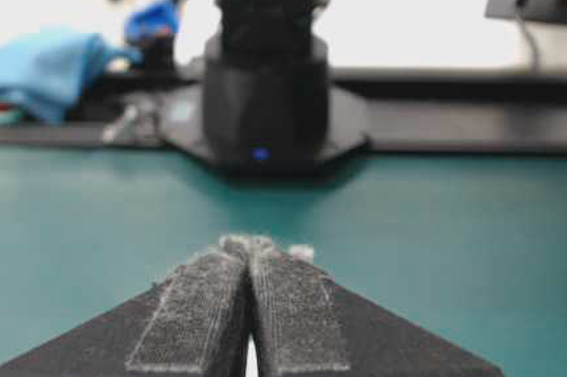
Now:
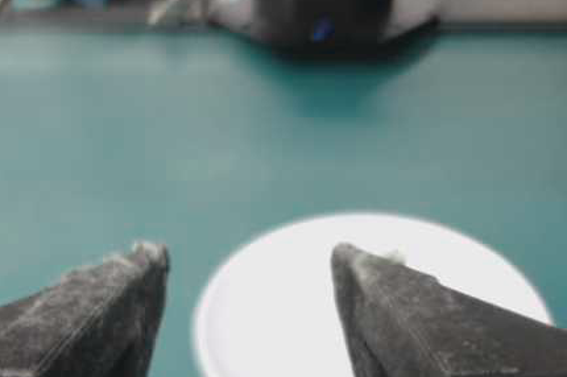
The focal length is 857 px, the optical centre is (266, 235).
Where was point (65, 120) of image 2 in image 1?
[22, 236]
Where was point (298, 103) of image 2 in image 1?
[240, 221]
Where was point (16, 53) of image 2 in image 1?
out of view
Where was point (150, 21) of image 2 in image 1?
[105, 139]
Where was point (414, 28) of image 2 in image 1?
[348, 149]
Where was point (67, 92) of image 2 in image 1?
[25, 208]
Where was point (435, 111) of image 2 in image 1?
[366, 230]
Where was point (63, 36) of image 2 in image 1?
[22, 152]
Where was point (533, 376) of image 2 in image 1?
on the gripper
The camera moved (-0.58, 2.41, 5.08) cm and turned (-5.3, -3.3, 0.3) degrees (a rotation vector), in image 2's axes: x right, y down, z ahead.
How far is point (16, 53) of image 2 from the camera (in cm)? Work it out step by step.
In image 1: out of view, so can't triangulate
Depth by eye: about 71.8 cm
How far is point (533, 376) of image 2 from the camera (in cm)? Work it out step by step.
In image 1: it moves with the camera, so can't triangulate
Depth by eye: about 8.6 cm
